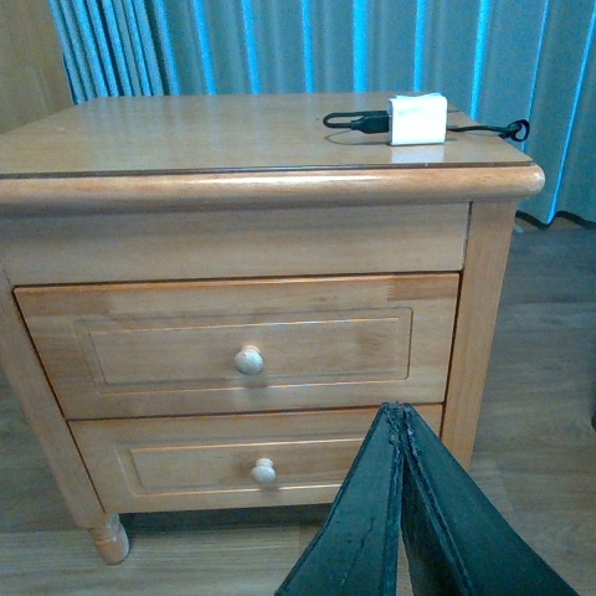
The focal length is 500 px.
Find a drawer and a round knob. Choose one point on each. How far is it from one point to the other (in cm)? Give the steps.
Drawer: pixel (132, 350), depth ≈ 44.2 cm
Round knob: pixel (250, 363), depth ≈ 43.3 cm
Difference across the image ≈ 10.8 cm
Depth difference = 44.2 - 43.3 = 0.9 cm
Total distance = √(difference across the image² + depth difference²) = √(10.8² + 0.9²) = 10.8 cm
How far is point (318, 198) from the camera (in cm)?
36.7
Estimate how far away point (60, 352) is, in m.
0.437
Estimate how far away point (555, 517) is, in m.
0.672
